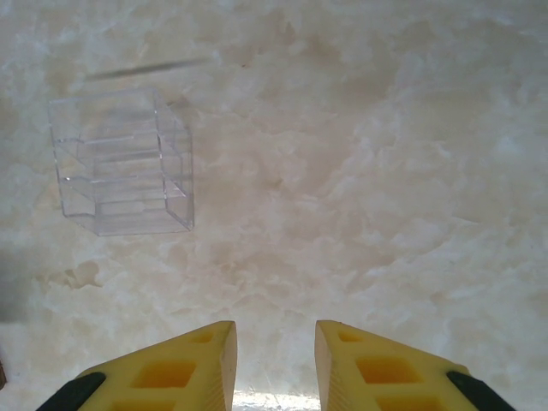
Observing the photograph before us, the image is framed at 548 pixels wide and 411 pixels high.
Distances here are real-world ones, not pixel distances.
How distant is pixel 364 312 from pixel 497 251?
120 millimetres

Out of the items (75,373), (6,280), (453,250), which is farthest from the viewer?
(6,280)

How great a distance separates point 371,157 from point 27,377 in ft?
1.34

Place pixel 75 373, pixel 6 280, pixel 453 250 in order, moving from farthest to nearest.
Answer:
pixel 6 280, pixel 75 373, pixel 453 250

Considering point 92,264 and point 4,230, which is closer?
point 92,264

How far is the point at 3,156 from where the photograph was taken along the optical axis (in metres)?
0.37

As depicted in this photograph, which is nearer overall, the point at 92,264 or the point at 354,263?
the point at 354,263

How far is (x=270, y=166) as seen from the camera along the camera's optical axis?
0.31 meters

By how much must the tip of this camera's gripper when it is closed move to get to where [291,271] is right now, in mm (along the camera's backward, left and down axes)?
(-210, -15, 20)

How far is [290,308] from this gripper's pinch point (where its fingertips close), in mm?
215

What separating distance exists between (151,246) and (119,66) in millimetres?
192

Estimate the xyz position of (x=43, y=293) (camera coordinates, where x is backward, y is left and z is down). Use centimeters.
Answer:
(-35.0, 24.3, 8.8)

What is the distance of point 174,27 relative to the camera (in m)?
0.34

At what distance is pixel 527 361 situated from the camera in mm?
264

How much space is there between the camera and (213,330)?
8.3 cm

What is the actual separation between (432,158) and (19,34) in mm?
460

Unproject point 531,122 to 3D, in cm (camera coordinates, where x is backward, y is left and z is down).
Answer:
(-27.5, -21.2, -7.2)

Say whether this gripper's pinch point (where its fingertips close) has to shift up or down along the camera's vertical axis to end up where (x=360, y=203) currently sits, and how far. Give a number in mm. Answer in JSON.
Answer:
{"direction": "up", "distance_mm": 40}

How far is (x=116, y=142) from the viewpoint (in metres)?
0.34

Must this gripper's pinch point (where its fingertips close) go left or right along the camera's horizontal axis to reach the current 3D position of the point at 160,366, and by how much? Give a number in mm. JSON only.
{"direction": "left", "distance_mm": 25}

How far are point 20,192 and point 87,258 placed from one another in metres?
0.11

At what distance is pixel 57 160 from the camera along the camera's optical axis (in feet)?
1.17

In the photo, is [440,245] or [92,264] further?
[92,264]

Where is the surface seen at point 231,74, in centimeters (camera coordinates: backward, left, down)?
(-32.6, 4.1, -13.0)

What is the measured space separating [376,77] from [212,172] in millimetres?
173

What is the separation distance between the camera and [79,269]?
1.129 ft

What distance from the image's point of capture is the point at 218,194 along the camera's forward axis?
0.32 m
